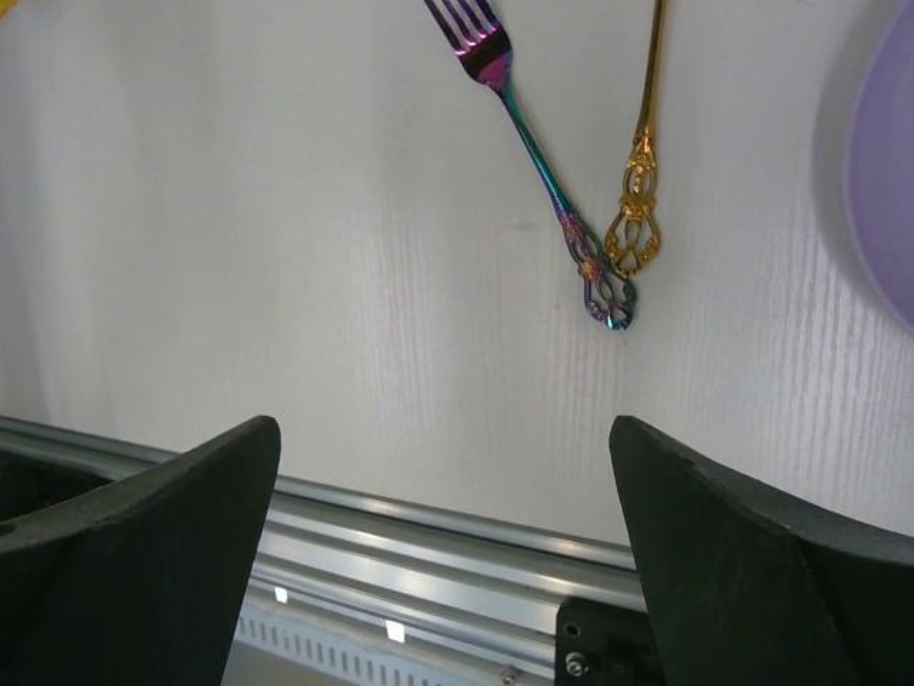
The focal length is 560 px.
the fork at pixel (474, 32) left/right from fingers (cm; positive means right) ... +1.3
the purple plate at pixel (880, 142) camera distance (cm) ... 22.1
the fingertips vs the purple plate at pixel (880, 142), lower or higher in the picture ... lower
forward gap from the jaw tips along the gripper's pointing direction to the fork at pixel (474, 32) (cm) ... 21.3
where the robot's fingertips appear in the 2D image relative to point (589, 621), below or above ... above
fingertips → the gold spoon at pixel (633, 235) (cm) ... 16.6
